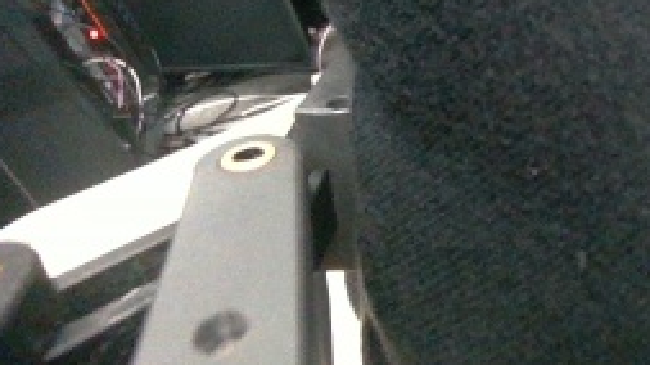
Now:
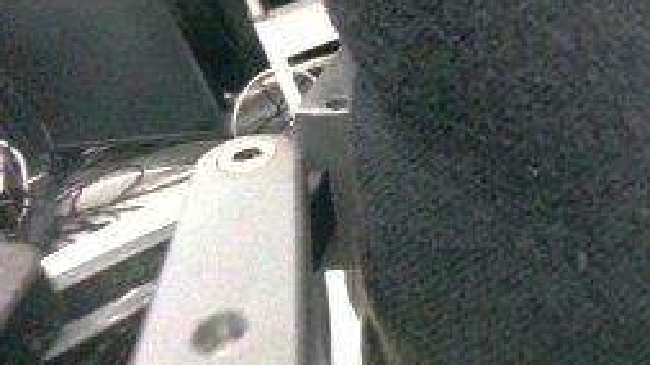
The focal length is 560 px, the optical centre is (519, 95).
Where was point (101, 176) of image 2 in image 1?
[201, 99]
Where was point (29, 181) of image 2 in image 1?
[143, 99]
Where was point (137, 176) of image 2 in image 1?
[232, 101]
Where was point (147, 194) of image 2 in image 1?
[241, 118]
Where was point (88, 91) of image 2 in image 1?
[190, 19]
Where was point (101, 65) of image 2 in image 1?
out of view
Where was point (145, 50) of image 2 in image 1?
out of view
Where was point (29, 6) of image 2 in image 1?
out of view
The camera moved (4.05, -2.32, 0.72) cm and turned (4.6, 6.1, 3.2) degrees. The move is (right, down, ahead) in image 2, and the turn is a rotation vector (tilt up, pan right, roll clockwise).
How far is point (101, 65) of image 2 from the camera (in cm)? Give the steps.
In image 1: out of view, so can't triangulate
Estimated depth ≈ 135.8 cm
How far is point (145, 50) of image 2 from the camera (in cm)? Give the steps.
In image 1: out of view, so can't triangulate
Estimated depth ≈ 135.7 cm
